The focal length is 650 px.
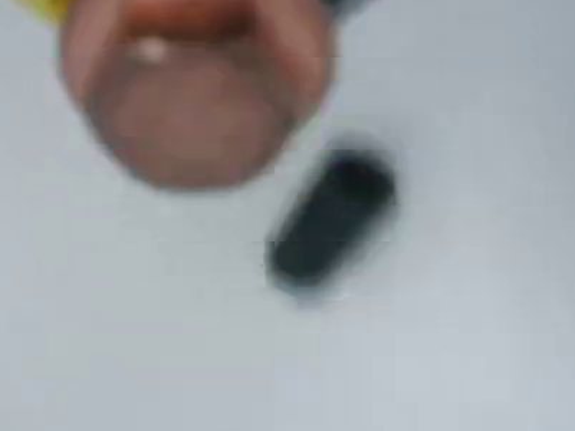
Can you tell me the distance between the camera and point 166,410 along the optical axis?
0.870 ft

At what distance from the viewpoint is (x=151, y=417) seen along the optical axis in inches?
10.24

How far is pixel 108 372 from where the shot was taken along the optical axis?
261mm

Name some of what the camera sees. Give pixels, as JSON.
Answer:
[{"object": "copper bolt", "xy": [194, 65]}]

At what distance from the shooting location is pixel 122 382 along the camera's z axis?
10.30 inches

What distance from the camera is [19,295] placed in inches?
10.14

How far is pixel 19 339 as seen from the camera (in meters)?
0.248

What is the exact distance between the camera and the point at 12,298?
0.255 m
